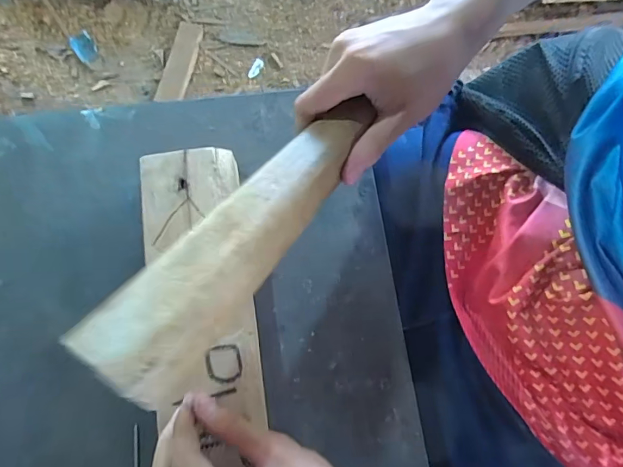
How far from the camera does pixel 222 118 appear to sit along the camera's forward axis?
38.6cm

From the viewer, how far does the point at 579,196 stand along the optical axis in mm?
310

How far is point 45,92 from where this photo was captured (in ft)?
4.21

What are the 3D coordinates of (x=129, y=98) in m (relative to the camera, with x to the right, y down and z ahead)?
(-0.559, -0.417, 1.285)

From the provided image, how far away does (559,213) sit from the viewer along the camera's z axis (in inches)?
12.92

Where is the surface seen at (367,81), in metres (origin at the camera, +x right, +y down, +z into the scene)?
(0.037, -0.101, 0.278)

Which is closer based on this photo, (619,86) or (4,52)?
(619,86)

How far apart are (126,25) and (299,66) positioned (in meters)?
0.58

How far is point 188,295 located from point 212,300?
0.01 metres

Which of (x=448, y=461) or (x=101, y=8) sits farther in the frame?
(x=101, y=8)

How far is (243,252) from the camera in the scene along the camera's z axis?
23.3 cm

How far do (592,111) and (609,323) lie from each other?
15.7 centimetres

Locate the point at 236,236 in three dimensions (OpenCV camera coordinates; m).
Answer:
(-0.042, 0.002, 0.235)

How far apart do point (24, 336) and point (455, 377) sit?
1.162ft

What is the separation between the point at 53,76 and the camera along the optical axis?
1.30 meters

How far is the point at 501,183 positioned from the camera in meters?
0.37

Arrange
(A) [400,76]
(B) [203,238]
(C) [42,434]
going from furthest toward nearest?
(C) [42,434]
(A) [400,76]
(B) [203,238]

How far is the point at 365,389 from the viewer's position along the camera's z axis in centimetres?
32.7

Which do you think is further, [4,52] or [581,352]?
[4,52]

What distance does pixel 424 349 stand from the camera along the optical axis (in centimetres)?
37.0

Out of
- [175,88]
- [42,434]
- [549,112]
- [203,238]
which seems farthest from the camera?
[175,88]

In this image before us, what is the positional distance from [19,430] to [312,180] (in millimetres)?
283

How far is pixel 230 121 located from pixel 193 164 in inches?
2.97
